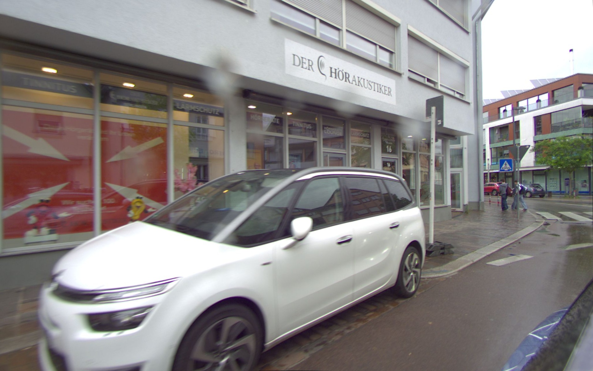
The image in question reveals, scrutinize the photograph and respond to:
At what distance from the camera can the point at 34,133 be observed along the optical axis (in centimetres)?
516

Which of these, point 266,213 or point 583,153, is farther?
point 583,153

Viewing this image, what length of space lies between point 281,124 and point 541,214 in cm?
1476

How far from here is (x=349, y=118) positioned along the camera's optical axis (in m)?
8.81

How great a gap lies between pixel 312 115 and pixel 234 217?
5.44 meters

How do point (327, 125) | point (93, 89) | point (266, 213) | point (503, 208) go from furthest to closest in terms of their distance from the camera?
1. point (503, 208)
2. point (327, 125)
3. point (93, 89)
4. point (266, 213)

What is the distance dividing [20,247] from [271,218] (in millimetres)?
4321

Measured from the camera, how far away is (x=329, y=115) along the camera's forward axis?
837 centimetres

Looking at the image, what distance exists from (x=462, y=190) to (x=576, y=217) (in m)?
4.62

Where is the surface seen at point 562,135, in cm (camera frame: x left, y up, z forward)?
(-2756, 459, 3132)

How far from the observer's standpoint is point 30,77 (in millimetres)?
4426

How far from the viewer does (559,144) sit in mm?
30069

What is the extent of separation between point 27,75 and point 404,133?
36.5 ft

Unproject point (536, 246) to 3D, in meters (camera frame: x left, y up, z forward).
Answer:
(-5.91, -1.49, 7.41)

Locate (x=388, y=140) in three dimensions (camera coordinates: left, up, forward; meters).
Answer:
(-3.13, 1.32, 10.05)

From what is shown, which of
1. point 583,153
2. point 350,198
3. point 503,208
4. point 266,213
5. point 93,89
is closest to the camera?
point 350,198

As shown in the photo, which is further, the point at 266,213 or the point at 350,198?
the point at 266,213

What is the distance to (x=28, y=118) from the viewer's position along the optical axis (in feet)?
16.7

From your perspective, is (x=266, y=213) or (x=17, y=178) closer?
(x=266, y=213)

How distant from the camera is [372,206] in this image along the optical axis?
12.1ft

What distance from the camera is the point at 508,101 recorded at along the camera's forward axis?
140ft

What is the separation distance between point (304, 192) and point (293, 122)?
5.00 meters

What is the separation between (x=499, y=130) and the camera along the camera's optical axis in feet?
140
